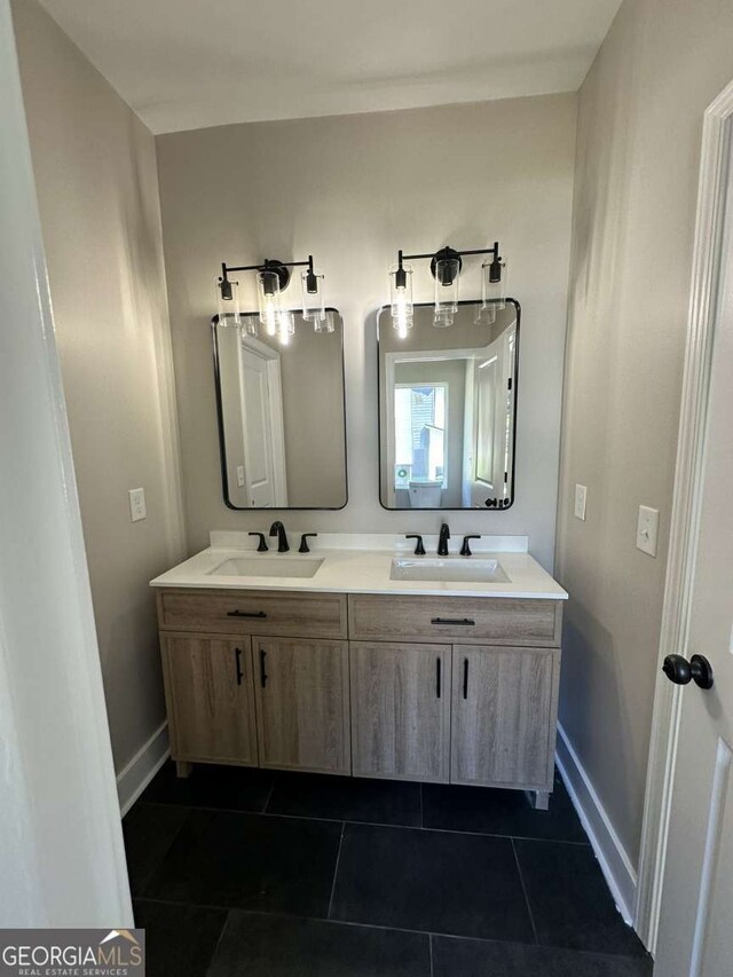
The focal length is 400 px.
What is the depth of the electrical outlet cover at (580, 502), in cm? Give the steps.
Endpoints: (581, 484), (579, 520)
Real size ≈ 14.6 cm
Apparent size = √((581 − 579)² + (520 − 484)²) = 36 px
Depth = focal length × real size / apparent size = 400 × 14.6 / 36 = 162.2 cm
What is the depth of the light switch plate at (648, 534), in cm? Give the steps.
Endpoints: (649, 506), (645, 554)
Real size ≈ 14.1 cm
Apparent size = √((649 − 645)² + (554 − 506)²) = 48 px
Depth = focal length × real size / apparent size = 400 × 14.1 / 48 = 117.5 cm
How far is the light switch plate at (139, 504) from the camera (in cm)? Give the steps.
Endpoints: (136, 488), (139, 521)
Real size ≈ 14.3 cm
Apparent size = √((139 − 136)² + (521 − 488)²) = 33 px
Depth = focal length × real size / apparent size = 400 × 14.3 / 33 = 173.3 cm
